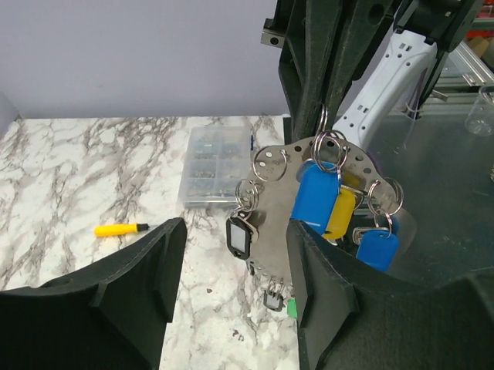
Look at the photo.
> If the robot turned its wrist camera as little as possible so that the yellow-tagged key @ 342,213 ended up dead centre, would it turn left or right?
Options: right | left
right
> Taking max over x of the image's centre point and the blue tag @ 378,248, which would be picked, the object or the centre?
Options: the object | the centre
the object
